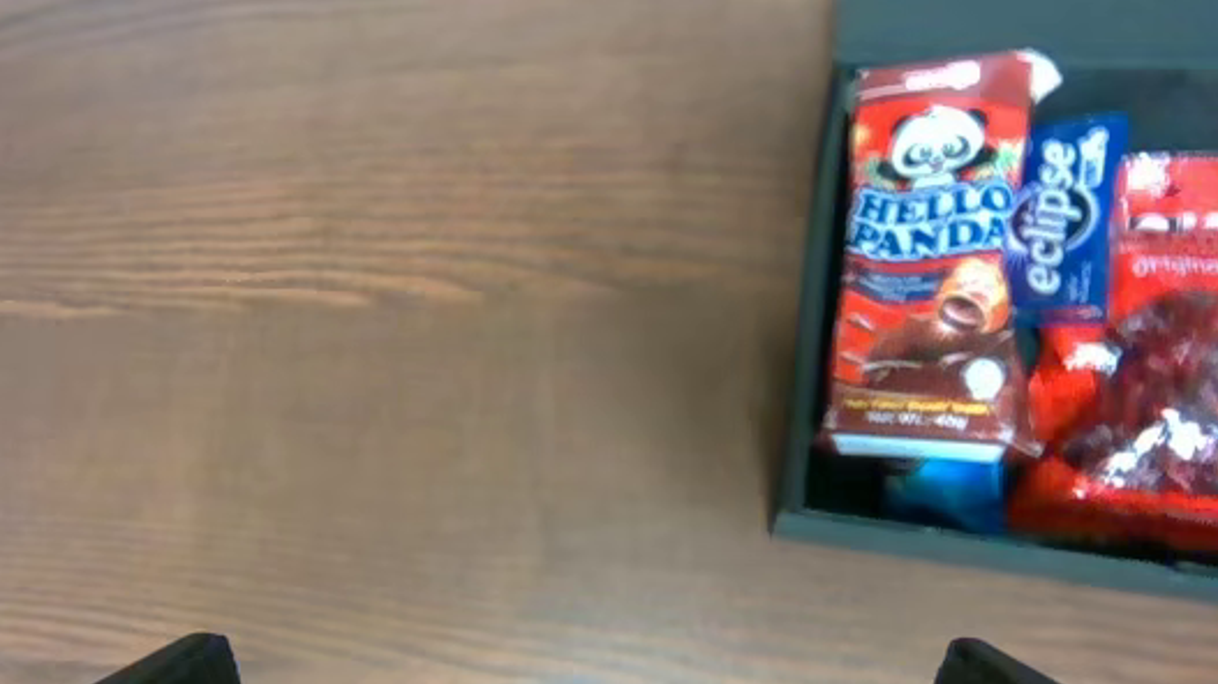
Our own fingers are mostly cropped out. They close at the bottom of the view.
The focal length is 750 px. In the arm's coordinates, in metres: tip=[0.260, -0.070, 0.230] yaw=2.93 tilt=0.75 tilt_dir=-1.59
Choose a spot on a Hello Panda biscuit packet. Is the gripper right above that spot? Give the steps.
Hello Panda biscuit packet: pixel (925, 357)
Spot straight below the gripper: (670, 641)
Offset right in the picture ≈ 0.092 m
Offset up in the picture ≈ 0.094 m
Picture right, in the arm's axes = (cos(yaw), sin(yaw)) = (cos(2.93), sin(2.93)) = (-0.978, 0.210)
Picture up, in the arm's axes = (-sin(yaw), cos(yaw)) = (-0.210, -0.978)
Move = offset right · picture right + offset up · picture up = 0.092 · (-0.978, 0.210) + 0.094 · (-0.210, -0.978) = (-0.110, -0.073) m
Target = tip + move = (0.260, -0.070) + (-0.110, -0.073) = (0.150, -0.143) m
Distance to move = √((-0.110)² + (-0.073)²) = 0.132 m
Lined up (within 0.02 m)? 0.132 ≥ 0.02, so no
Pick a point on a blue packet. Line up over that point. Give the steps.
Blue packet: pixel (1073, 153)
Spot straight below the gripper: (670, 641)
Offset right in the picture ≈ 0.165 m
Offset up in the picture ≈ 0.186 m
Picture right, in the arm's axes = (cos(yaw), sin(yaw)) = (cos(2.93), sin(2.93)) = (-0.978, 0.210)
Picture up, in the arm's axes = (-sin(yaw), cos(yaw)) = (-0.210, -0.978)
Move = offset right · picture right + offset up · picture up = 0.165 · (-0.978, 0.210) + 0.186 · (-0.210, -0.978) = (-0.200, -0.147) m
Target = tip + move = (0.260, -0.070) + (-0.200, -0.147) = (0.060, -0.217) m
Distance to move = √((-0.200)² + (-0.147)²) = 0.248 m
Lined up to begin with (within 0.02 m)? 0.248 ≥ 0.02, so no
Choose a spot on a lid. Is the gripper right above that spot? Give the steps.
Lid: pixel (1098, 31)
Spot straight below the gripper: (670, 641)
Offset right in the picture ≈ 0.168 m
Offset up in the picture ≈ 0.219 m
Picture right, in the arm's axes = (cos(yaw), sin(yaw)) = (cos(2.93), sin(2.93)) = (-0.978, 0.210)
Picture up, in the arm's axes = (-sin(yaw), cos(yaw)) = (-0.210, -0.978)
Move = offset right · picture right + offset up · picture up = 0.168 · (-0.978, 0.210) + 0.219 · (-0.210, -0.978) = (-0.210, -0.179) m
Target = tip + move = (0.260, -0.070) + (-0.210, -0.179) = (0.050, -0.249) m
Distance to move = √((-0.210)² + (-0.179)²) = 0.276 m
Lined up (within 0.02 m)? 0.276 ≥ 0.02, so no
